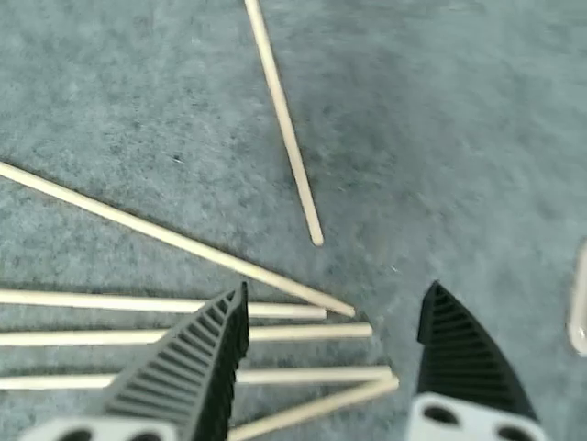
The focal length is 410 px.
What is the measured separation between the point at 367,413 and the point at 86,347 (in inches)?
5.68

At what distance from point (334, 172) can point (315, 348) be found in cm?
8.9

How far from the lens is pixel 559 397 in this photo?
22.3cm

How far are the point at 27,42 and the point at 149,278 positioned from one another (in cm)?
12.0

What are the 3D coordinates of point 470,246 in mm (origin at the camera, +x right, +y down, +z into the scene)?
(95, 11, 219)

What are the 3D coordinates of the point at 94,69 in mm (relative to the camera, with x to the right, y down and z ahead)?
(-88, -70, 187)

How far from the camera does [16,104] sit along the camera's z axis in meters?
0.185

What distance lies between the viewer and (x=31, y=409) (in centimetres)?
20.1

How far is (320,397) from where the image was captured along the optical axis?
213 mm

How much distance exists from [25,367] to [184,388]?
0.520 ft

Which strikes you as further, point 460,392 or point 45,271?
point 45,271

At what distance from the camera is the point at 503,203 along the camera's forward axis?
219 mm

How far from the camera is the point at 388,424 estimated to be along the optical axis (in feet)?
0.712

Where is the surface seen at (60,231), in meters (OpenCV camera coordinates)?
(-0.106, 0.002, 0.190)

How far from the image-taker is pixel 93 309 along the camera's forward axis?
0.196 m

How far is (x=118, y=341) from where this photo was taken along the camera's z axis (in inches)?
7.79

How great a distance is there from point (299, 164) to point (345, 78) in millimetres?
49

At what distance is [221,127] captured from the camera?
19.4 cm

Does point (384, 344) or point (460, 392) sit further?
point (384, 344)

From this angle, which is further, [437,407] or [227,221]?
[227,221]

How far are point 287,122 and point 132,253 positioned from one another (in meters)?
0.096
